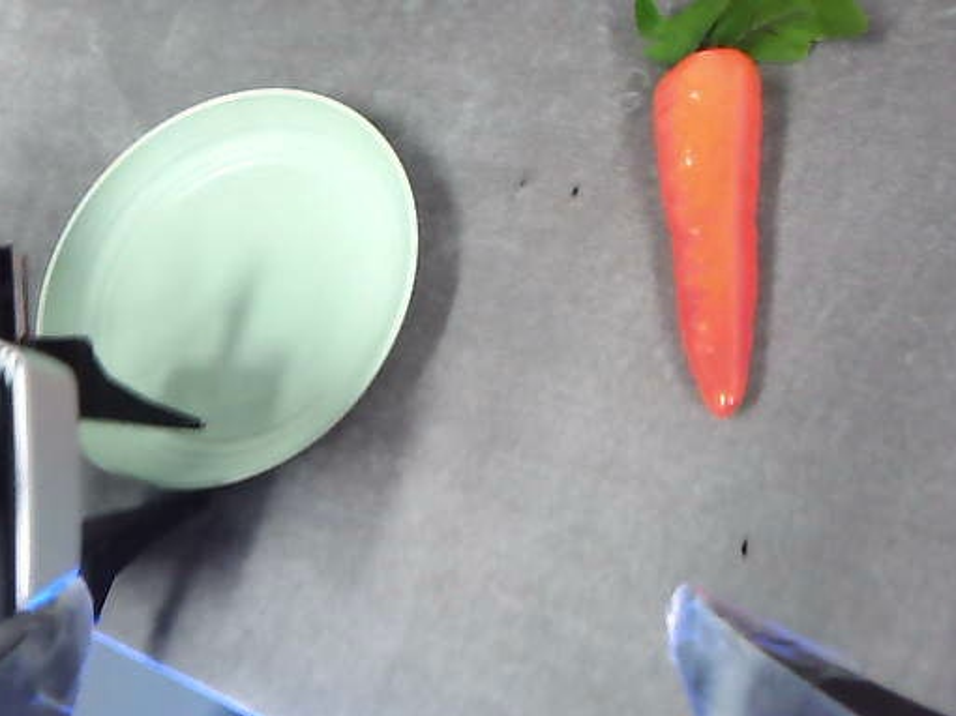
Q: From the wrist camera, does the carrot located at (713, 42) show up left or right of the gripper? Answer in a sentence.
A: The side of the gripper that the carrot located at (713, 42) is on is the right.
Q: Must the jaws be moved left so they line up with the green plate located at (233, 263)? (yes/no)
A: Yes
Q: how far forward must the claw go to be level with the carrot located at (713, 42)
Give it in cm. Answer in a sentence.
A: Ignoring sideways offset, the carrot located at (713, 42) is ahead of the fingertips along the approach axis by 24.9 cm.
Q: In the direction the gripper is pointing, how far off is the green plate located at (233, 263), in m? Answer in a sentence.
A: Only counting the approach direction, the green plate located at (233, 263) is forward of the fingertip plane by 0.309 m.
